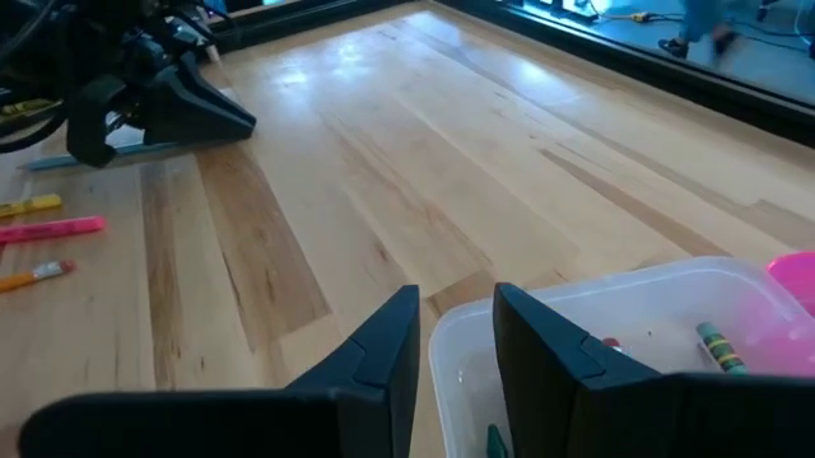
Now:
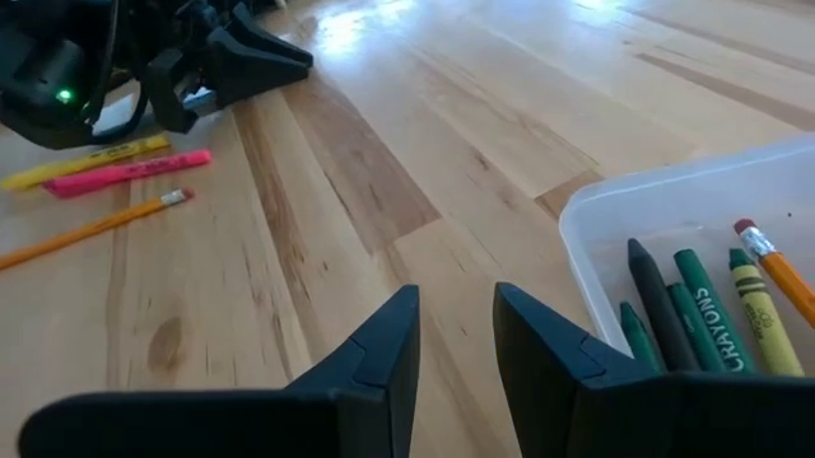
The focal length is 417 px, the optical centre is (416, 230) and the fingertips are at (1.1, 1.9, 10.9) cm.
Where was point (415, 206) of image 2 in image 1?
[308, 299]
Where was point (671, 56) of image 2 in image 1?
[570, 155]
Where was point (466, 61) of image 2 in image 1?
[385, 141]
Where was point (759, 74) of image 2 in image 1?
[641, 182]
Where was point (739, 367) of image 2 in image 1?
out of view
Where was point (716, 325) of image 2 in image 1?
out of view
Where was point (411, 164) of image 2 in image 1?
[312, 250]
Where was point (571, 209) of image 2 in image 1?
[443, 326]
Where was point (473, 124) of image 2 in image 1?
[380, 210]
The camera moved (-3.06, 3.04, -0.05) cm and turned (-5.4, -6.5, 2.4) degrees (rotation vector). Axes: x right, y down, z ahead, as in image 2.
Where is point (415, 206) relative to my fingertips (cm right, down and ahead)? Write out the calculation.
In image 1: (308, 299)
Lens distortion: small
Corrected for the turn = (308, 299) rotated by (5.4, 6.5, -2.4) degrees = (360, 261)
Shift in x = 360 - 415 = -55 px
Pixels from centre = 360 - 416 = -56 px
Depth = (focal length × move right - pixels from centre × move ahead) / shift = (417 × (-3.06) - (-56) × (-0.05)) / (-55) = (-1276.02 - 2.8) / (-55) = -1278.82 / (-55) = 23.3 cm
Right of the camera = (x - centre x) × depth / focal length = (415 - 416) × 23.3 / 417 = -0.1 cm
Down from the camera = (y - centre y) × depth / focal length = (206 - 230) × 23.3 / 417 = -1.3 cm
From the fingertips = (right, down, depth) - fingertips = (-0.1, -1.3, 23.3) - (1.1, 1.9, 10.9) = (-1.2, -3.2, 12.4) cm
Would the fingertips close on that exact spot? no
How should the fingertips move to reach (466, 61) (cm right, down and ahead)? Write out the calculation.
In image 1: (385, 141)
Lens distortion: small
Corrected for the turn = (385, 141) rotated by (5.4, 6.5, -2.4) degrees = (428, 100)
Shift in y = 100 - 61 = 39 px
Pixels from centre = 100 - 230 = -130 px
Depth = (focal length × move down - pixels from centre × move ahead) / shift = (417 × 3.04 - (-130) × (-0.05)) / 39 = (1267.68 - 6.5) / 39 = 1261.18 / 39 = 32.3 cm
Right of the camera = (x - centre x) × depth / focal length = (466 - 416) × 32.3 / 417 = 3.9 cm
Down from the camera = (y - centre y) × depth / focal length = (61 - 230) × 32.3 / 417 = -13.1 cm
From the fingertips = (right, down, depth) - fingertips = (3.9, -13.1, 32.3) - (1.1, 1.9, 10.9) = (2.8, -15.0, 21.4) cm
Would the fingertips close on that exact spot? no
